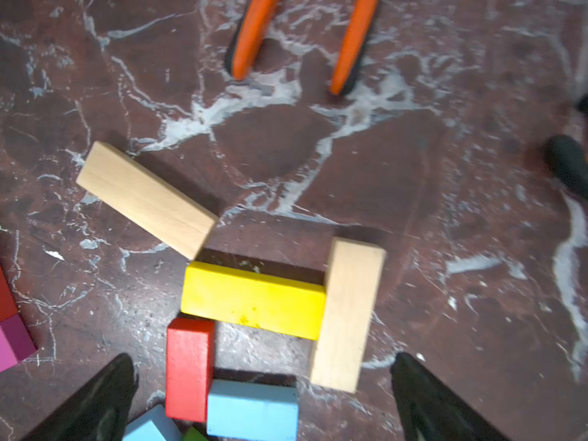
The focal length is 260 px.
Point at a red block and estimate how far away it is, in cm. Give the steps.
Position in the image: (191, 334)
Endpoints: (166, 369), (212, 370)
Apparent size = sqrt((212 - 166)^2 + (370 - 369)^2) = 46 px
Physical size: about 3.1 cm
Distance from the camera = focal length * physical size / apparent size = 260 * 3.1 / 46 = 17.5 cm
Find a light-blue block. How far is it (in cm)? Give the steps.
Position in the image: (253, 412)
Endpoints: (207, 407), (298, 416)
Apparent size = sqrt((298 - 207)^2 + (416 - 407)^2) = 91 px
Physical size: about 6.1 cm
Distance from the camera = focal length * physical size / apparent size = 260 * 6.1 / 91 = 17.4 cm
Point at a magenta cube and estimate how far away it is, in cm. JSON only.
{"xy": [1, 344], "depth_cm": 18.3}
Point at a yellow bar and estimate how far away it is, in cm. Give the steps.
Position in the image: (225, 294)
Endpoints: (183, 286), (322, 313)
Apparent size = sqrt((322 - 183)^2 + (313 - 286)^2) = 142 px
Physical size: about 9.0 cm
Distance from the camera = focal length * physical size / apparent size = 260 * 9.0 / 142 = 16.5 cm
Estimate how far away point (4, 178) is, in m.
0.19
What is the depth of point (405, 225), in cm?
17.1
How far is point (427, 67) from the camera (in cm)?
16.0
